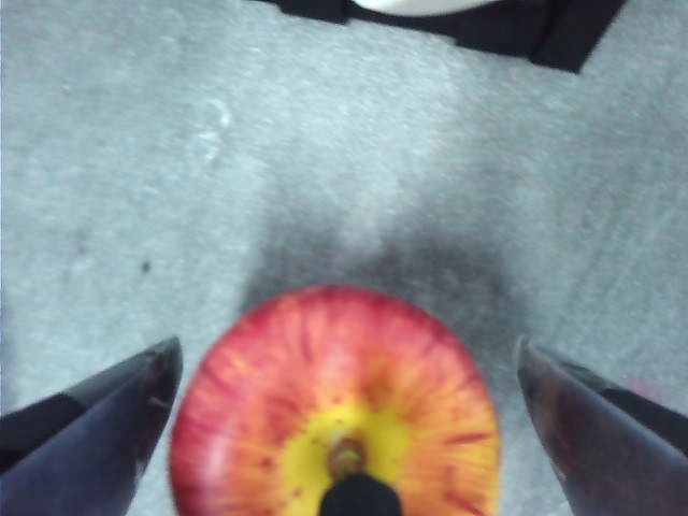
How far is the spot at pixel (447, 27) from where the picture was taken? 16.0 centimeters.
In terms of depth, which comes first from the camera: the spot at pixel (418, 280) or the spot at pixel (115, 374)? The spot at pixel (115, 374).
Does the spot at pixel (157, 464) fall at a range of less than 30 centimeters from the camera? Yes.
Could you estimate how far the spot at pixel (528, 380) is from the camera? 12.7 centimeters.
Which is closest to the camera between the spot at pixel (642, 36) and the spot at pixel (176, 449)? The spot at pixel (176, 449).
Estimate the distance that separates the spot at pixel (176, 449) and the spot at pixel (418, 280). 8.8 centimeters.
